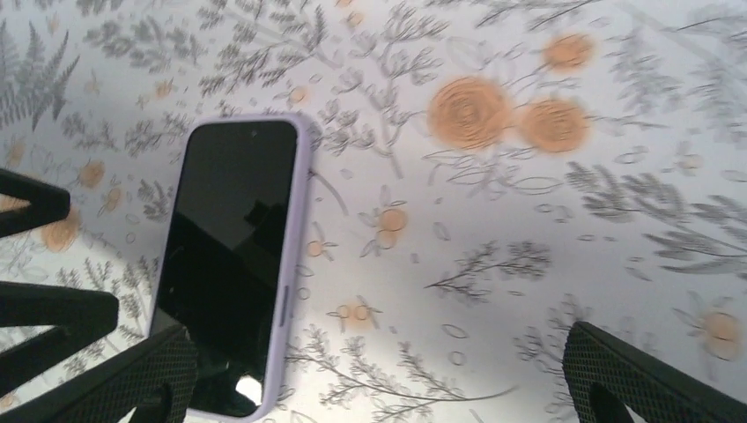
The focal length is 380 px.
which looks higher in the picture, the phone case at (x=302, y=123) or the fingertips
the phone case at (x=302, y=123)

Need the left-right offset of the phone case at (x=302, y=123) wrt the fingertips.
left 44mm

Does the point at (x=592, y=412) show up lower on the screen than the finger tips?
yes

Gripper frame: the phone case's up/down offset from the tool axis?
up 29mm

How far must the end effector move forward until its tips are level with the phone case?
131mm

